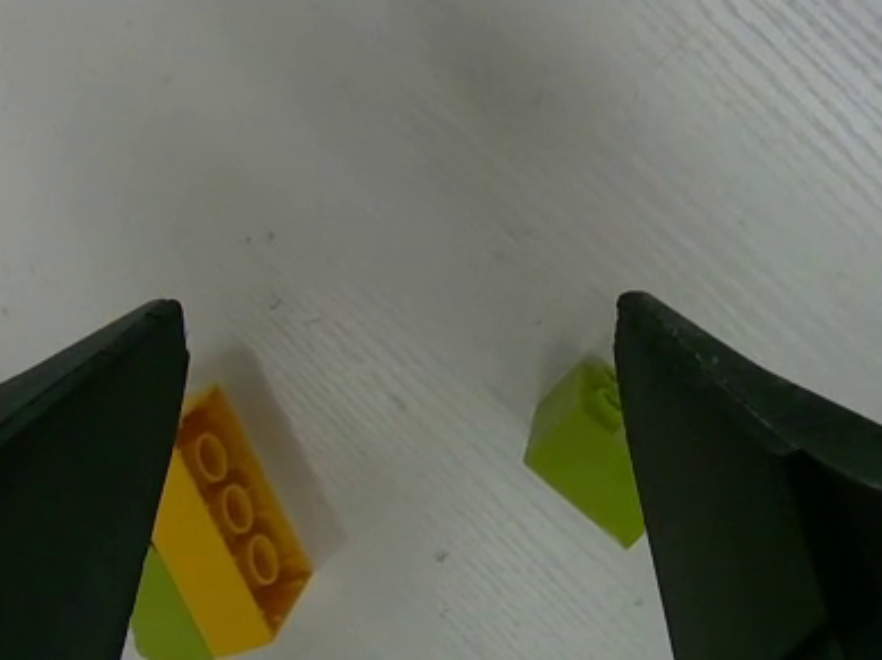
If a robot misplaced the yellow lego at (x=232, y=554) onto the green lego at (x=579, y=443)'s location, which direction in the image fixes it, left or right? left
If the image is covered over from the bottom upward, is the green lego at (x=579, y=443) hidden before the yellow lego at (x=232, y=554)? no
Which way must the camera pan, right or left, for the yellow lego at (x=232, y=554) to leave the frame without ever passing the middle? right
